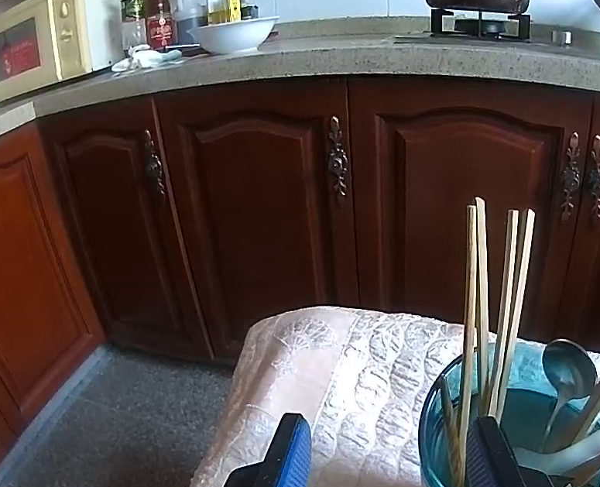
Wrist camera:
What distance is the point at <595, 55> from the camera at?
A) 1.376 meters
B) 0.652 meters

B)

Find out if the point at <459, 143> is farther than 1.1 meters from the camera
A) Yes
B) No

B)

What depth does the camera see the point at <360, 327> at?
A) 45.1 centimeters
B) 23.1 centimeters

A)

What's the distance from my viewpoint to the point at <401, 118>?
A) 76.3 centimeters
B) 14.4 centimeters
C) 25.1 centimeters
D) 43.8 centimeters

A)

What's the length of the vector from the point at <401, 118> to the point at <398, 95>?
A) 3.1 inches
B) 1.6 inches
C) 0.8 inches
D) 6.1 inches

B)

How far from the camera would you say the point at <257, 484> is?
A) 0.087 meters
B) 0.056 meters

A)

